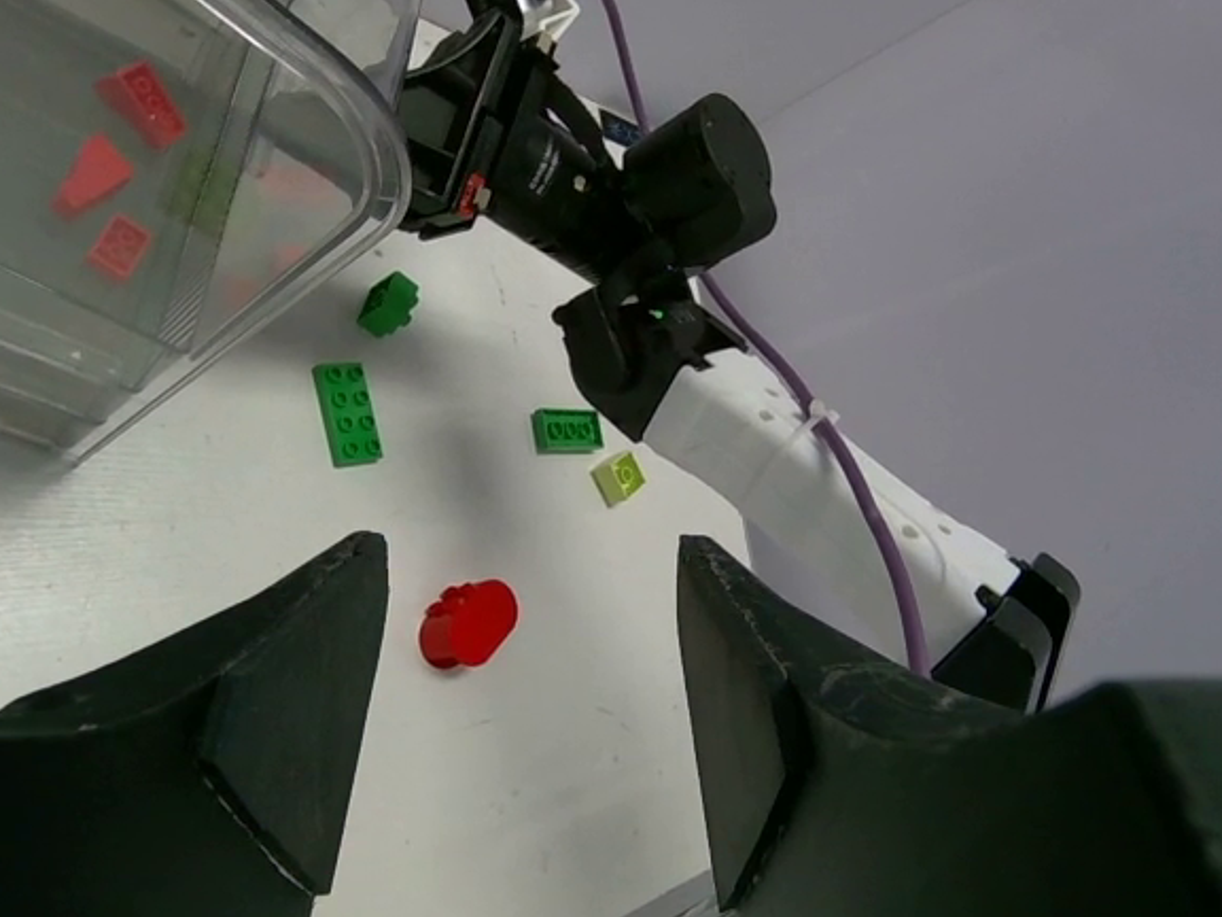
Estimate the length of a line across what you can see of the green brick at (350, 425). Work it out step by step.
Actual size ≈ 6.4 cm
Endpoints: (336, 363), (359, 462)
Size in the image = sqrt((359 - 336)^2 + (462 - 363)^2) = 102 px
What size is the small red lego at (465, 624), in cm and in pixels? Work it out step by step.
Actual size ≈ 5.8 cm
Endpoints: (423, 624), (514, 624)
Size in the image = 514 - 423 = 91 px
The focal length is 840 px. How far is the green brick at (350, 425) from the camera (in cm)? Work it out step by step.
Distance = focal length * actual size / size in the image = 840 * 6.4 / 102 = 52.7 cm
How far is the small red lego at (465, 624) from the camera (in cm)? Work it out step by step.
Distance = focal length * actual size / size in the image = 840 * 5.8 / 91 = 53.5 cm
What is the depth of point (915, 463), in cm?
75.9
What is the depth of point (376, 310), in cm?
53.9
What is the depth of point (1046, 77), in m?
0.689
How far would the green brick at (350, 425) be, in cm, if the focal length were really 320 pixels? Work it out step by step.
Distance = focal length * actual size / size in the image = 320 * 6.4 / 102 = 20.1 cm
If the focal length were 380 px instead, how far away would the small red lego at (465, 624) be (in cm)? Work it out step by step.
Distance = focal length * actual size / size in the image = 380 * 5.8 / 91 = 24.2 cm
